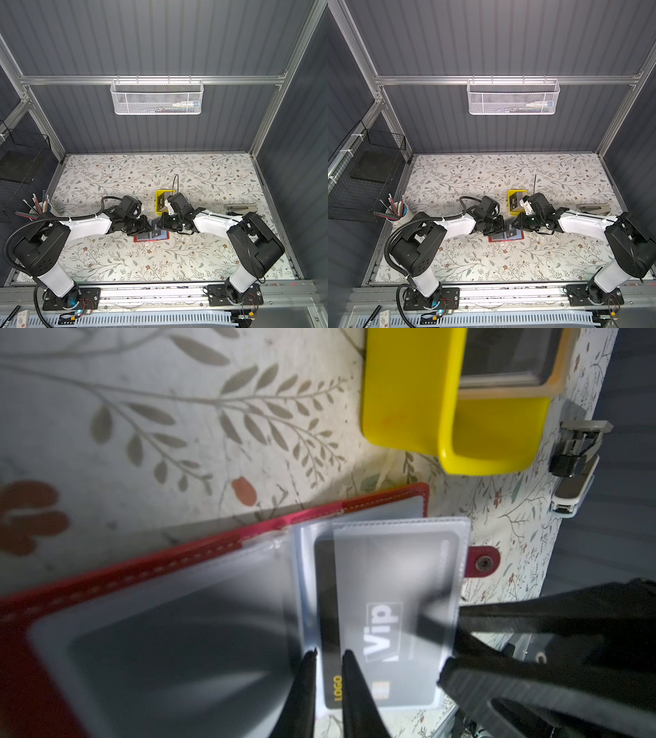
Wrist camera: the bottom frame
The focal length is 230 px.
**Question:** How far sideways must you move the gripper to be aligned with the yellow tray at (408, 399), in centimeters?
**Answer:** Right: 2.5 cm

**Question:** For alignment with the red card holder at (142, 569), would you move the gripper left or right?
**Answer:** Left

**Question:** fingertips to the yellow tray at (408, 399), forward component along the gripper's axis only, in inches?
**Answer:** 0.7 in

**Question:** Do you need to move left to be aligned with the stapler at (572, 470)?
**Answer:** No

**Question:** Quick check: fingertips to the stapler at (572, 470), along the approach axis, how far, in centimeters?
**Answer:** 22.1 cm

